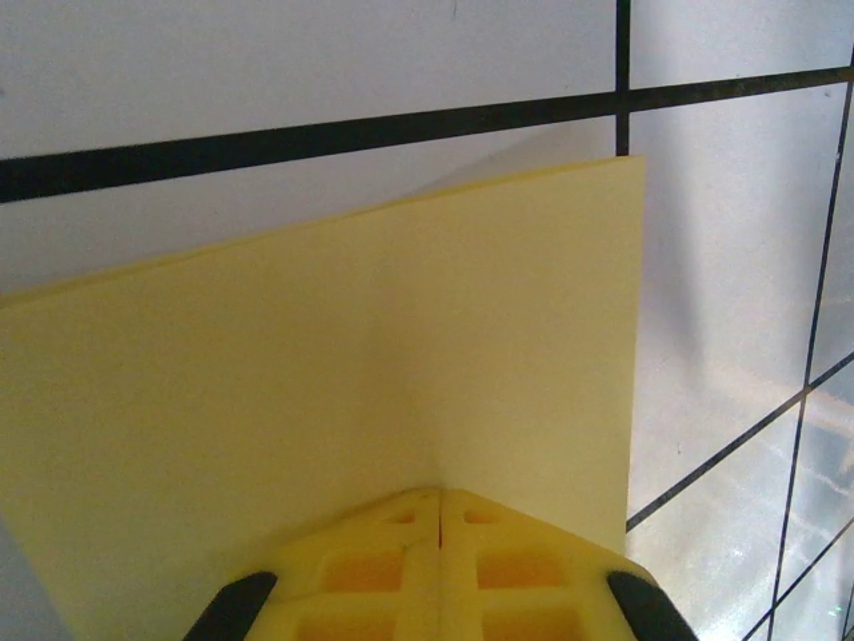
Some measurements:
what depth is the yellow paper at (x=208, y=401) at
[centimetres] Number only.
6.7
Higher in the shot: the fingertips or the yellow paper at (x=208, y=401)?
the yellow paper at (x=208, y=401)
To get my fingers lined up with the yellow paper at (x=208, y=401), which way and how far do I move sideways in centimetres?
left by 2.9
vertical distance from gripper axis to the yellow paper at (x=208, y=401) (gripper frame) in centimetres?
up by 3.3
